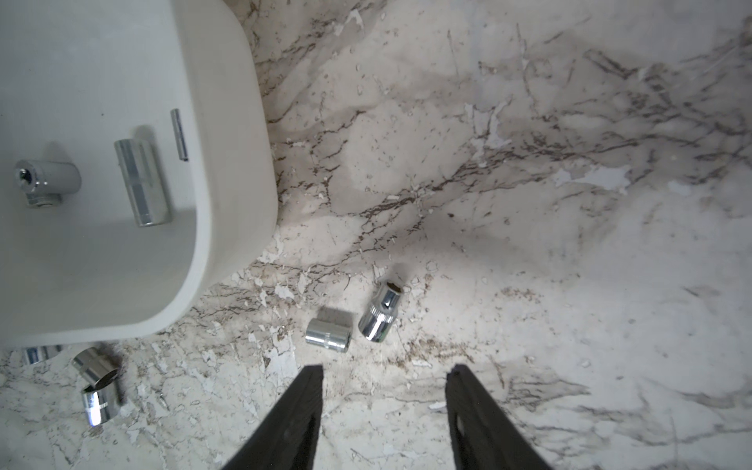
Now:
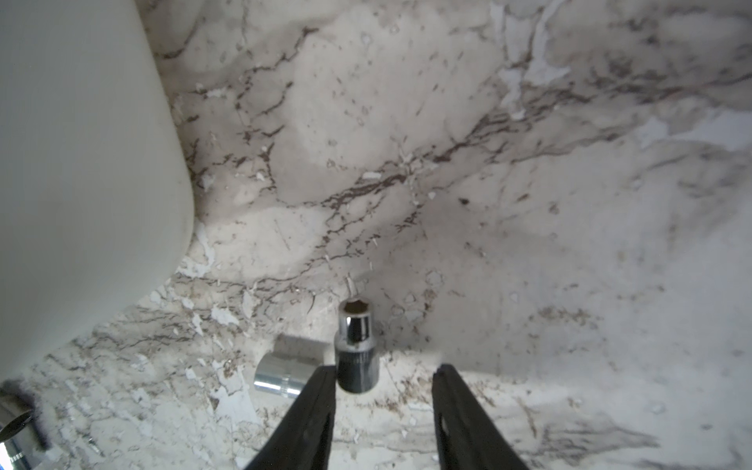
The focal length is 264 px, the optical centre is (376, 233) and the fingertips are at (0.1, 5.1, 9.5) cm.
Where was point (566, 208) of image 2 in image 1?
[514, 221]
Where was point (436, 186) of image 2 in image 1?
[434, 205]
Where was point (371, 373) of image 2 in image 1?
[387, 336]
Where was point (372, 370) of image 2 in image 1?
[388, 334]
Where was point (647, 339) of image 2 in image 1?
[573, 311]
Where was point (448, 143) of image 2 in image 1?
[441, 179]
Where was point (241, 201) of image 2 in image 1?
[306, 211]
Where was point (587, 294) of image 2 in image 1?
[531, 278]
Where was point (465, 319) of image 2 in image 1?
[452, 296]
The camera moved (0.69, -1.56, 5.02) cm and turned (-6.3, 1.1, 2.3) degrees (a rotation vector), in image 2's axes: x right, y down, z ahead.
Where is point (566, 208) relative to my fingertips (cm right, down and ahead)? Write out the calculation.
Same point in image 1: (514, 221)
Lens distortion: small
Corrected for the turn = (514, 221) rotated by (6.3, -1.1, -2.3) degrees = (508, 186)
Shift in x = 508 - 566 = -58 px
Pixels from centre = 508 - 376 = 132 px
Depth = (focal length * move right - pixels from centre * move ahead) / shift = (264 * 0.69 - 132 * 5.02) / (-58) = (182.16 - 662.64) / (-58) = -480.48 / (-58) = 8.3 cm
Right of the camera = (x - centre x) * depth / focal length = (566 - 376) * 8.3 / 264 = 6.0 cm
Down from the camera = (y - centre y) * depth / focal length = (208 - 233) * 8.3 / 264 = -0.8 cm
Offset = (right, down, depth) - fingertips = (6.0, -0.8, 8.3) - (0.1, 5.1, 9.5) = (5.9, -5.9, -1.2) cm
If I closed now, would that point be between the fingertips? no
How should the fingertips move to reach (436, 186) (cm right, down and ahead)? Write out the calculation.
Same point in image 1: (434, 205)
Lens distortion: small
Corrected for the turn = (434, 205) rotated by (6.3, -1.1, -2.3) degrees = (428, 173)
Shift in y = 173 - 186 = -13 px
Pixels from centre = 173 - 233 = -60 px
Depth = (focal length * move down - pixels from centre * move ahead) / shift = (264 * (-1.56) - (-60) * 5.02) / (-13) = (-411.84 - (-301.2)) / (-13) = -110.64 / (-13) = 8.5 cm
Right of the camera = (x - centre x) * depth / focal length = (436 - 376) * 8.5 / 264 = 1.9 cm
Down from the camera = (y - centre y) * depth / focal length = (186 - 233) * 8.5 / 264 = -1.5 cm
Offset = (right, down, depth) - fingertips = (1.9, -1.5, 8.5) - (0.1, 5.1, 9.5) = (1.8, -6.6, -1.0) cm
If I closed now, would that point be between the fingertips? no
